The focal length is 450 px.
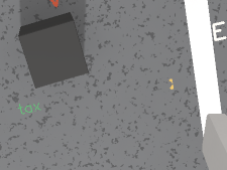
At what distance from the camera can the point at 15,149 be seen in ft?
1.279

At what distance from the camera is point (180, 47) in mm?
386

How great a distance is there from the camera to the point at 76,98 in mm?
384

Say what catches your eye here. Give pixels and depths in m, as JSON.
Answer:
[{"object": "cube", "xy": [53, 50], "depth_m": 0.326}]

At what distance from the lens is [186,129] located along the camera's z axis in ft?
1.344

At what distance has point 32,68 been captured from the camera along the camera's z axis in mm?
328

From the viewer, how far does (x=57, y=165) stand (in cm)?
40.1

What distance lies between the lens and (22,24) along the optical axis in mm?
358
